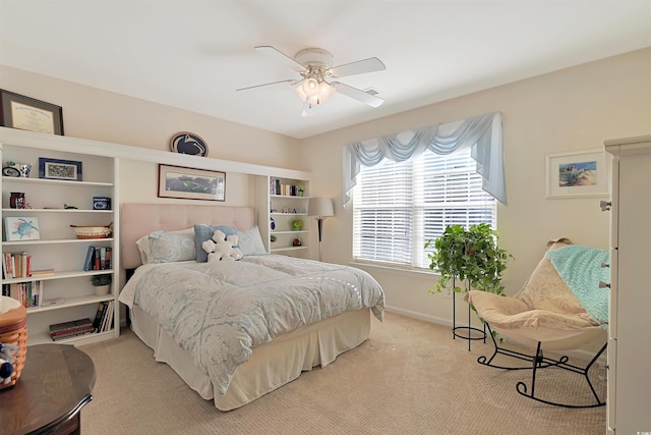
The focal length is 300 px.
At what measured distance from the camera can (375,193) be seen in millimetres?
4184

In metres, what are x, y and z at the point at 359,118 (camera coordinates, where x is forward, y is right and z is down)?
(4.10, 0.47, -1.35)

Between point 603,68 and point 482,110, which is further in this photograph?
point 482,110

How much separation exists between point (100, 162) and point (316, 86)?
251cm

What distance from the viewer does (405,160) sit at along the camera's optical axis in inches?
146

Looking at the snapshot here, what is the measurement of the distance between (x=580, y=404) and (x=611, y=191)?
1.57m

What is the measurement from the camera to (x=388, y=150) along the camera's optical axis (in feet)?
12.7

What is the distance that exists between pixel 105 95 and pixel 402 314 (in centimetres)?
426

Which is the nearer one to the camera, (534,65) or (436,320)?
(534,65)

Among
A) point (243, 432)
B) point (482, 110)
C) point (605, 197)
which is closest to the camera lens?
point (243, 432)

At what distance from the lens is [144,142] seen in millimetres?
3525

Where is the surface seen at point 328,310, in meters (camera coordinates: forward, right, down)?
(2.41, 0.02, 0.75)

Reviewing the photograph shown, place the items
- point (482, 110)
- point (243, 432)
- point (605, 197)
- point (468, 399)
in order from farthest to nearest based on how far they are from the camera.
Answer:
point (482, 110)
point (605, 197)
point (468, 399)
point (243, 432)

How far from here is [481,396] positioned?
6.82 ft

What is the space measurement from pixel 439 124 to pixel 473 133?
42 cm

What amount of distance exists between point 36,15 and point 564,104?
4181 mm

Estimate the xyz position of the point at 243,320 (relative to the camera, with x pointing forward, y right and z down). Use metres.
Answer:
(1.87, -0.51, 0.64)

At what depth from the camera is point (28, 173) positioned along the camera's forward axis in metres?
2.77

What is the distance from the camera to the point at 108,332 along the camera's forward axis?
9.91 feet

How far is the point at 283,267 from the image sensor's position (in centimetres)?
291

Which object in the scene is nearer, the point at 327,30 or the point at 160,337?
the point at 327,30

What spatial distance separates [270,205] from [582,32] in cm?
372

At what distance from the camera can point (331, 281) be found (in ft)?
8.38
